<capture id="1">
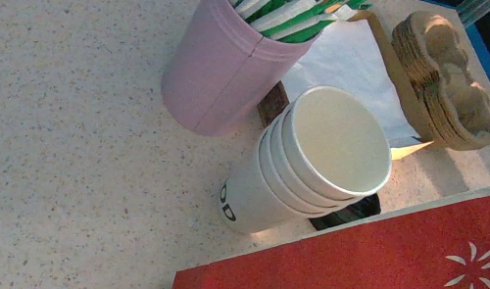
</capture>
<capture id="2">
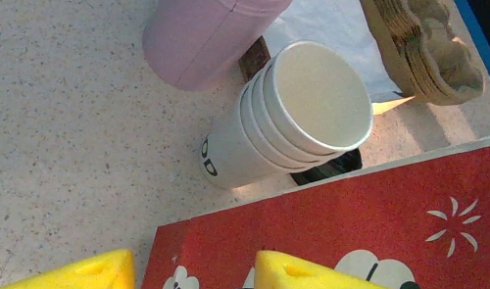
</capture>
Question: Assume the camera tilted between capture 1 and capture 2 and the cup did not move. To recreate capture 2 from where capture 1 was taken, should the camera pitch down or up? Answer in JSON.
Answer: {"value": "down"}

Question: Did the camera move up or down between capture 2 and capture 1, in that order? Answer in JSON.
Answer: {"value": "up"}

